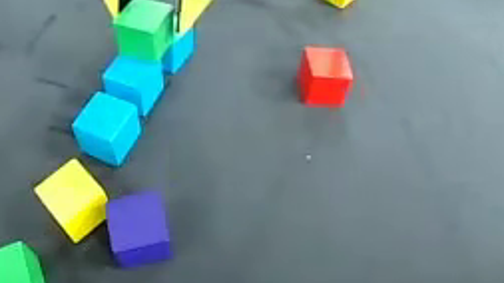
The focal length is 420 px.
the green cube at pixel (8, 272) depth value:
197 millimeters
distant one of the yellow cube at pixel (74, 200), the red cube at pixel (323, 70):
the red cube
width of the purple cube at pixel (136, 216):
29 millimeters
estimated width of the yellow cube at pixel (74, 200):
39 millimeters
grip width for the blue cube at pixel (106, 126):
39 millimeters
